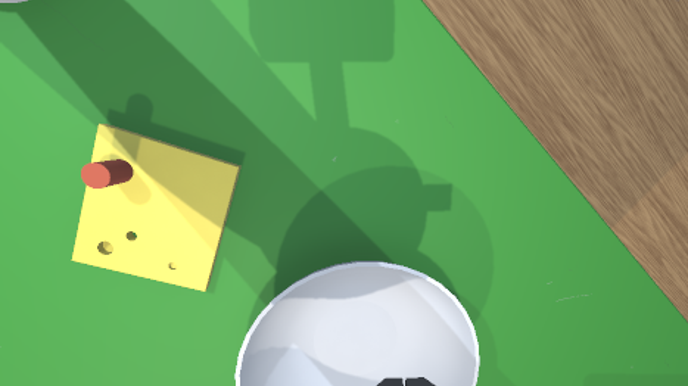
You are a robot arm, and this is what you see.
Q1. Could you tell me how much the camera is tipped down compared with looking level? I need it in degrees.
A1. ~80 deg

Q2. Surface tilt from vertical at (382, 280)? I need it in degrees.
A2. ~49 deg

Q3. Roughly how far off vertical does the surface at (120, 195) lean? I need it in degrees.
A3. ~90 deg

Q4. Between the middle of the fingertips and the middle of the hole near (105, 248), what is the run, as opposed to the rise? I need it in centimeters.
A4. ~17 cm

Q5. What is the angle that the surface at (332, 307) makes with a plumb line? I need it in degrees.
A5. ~84 deg

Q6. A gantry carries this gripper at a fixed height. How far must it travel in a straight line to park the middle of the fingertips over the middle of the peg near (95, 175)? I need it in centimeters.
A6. ~16 cm

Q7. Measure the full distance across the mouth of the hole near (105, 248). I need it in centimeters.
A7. ~1 cm

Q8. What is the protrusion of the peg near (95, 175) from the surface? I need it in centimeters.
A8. ~3 cm

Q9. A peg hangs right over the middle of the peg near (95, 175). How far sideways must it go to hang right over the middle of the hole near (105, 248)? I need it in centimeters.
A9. ~6 cm

